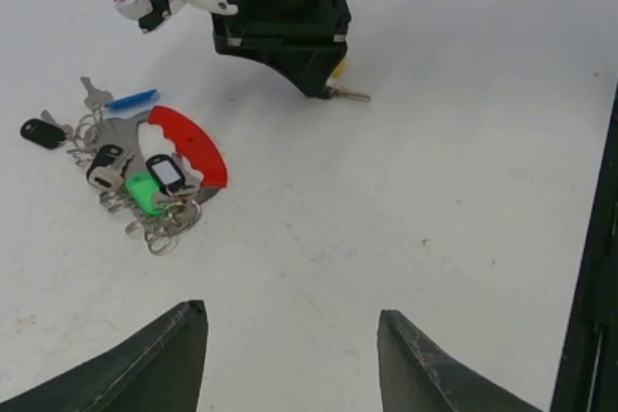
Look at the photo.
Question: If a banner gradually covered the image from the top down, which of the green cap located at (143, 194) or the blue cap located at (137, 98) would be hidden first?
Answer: the blue cap

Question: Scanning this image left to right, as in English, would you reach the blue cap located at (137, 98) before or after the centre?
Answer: before

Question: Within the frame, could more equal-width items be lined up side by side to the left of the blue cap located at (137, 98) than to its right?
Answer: no

